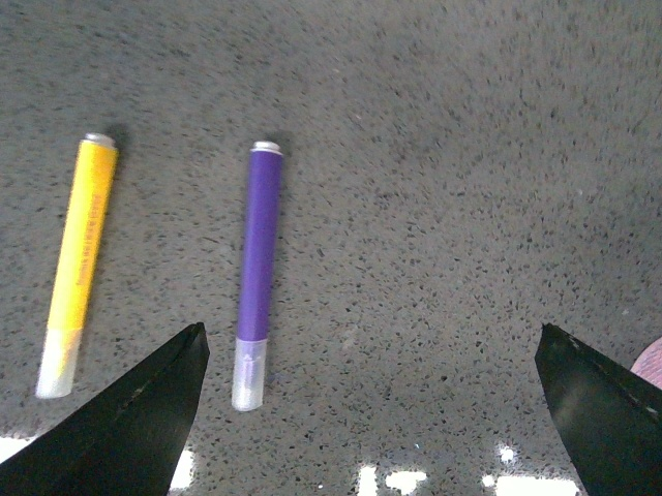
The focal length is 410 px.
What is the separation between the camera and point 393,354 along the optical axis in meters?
0.213

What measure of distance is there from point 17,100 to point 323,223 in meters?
0.174

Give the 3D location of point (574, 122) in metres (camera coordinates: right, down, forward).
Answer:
(0.128, -0.069, 0.214)

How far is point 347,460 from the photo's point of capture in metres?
0.213

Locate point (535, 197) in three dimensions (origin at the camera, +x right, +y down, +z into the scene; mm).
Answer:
(107, -29, 214)

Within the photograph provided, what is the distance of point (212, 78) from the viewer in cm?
21.5

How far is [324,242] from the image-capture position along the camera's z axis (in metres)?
0.214

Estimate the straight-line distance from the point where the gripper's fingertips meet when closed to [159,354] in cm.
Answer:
4.7

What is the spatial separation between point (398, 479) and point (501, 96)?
0.207m

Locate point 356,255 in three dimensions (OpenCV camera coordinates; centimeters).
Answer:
(1.3, 0.1, 21.4)

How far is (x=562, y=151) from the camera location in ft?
0.703

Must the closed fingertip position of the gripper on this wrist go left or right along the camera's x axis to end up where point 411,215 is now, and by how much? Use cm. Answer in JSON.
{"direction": "right", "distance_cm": 3.3}

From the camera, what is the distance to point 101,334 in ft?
0.703

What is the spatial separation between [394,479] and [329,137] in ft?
0.593

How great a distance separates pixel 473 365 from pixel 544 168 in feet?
0.357

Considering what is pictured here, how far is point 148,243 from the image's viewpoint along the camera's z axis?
215 millimetres

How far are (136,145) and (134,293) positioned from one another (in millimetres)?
78

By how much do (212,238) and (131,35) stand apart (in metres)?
0.116

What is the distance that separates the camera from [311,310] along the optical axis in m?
0.214

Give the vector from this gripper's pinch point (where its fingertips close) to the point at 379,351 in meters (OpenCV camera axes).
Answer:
(0.016, 0.029, 0.112)

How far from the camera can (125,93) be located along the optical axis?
0.215 meters

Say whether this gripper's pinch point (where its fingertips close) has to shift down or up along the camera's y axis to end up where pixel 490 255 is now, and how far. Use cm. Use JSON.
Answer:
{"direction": "up", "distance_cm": 2.0}
